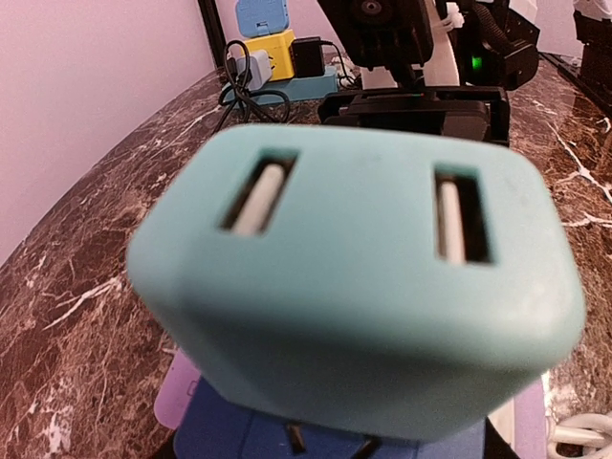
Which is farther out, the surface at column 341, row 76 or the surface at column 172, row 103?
The surface at column 172, row 103
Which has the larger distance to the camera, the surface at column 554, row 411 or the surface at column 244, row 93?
The surface at column 244, row 93
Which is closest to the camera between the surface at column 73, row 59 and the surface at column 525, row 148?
The surface at column 525, row 148
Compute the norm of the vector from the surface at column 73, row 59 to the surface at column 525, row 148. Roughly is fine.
0.60 metres
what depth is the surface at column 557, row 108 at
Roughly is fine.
0.31 metres
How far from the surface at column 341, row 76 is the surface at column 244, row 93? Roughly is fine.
0.17 metres
